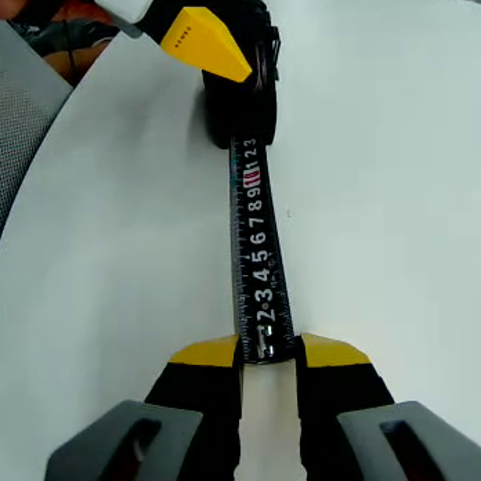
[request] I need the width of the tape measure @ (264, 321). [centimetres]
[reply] 2.3 cm.
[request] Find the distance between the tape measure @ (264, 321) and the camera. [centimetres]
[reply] 11.7 cm.
